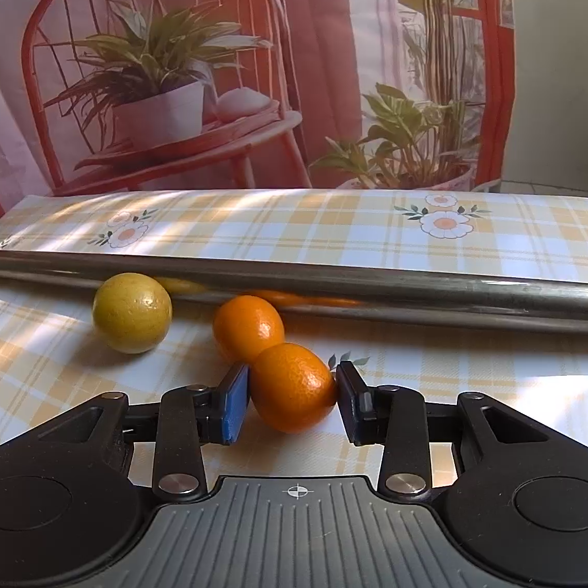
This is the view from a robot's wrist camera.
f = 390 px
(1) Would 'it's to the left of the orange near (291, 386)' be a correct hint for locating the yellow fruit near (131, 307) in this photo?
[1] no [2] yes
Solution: 2
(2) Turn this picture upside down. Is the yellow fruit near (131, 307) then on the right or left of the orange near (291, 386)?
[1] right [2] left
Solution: 1
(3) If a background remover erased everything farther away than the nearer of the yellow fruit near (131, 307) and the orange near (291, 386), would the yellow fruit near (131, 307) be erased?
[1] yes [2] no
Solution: 1
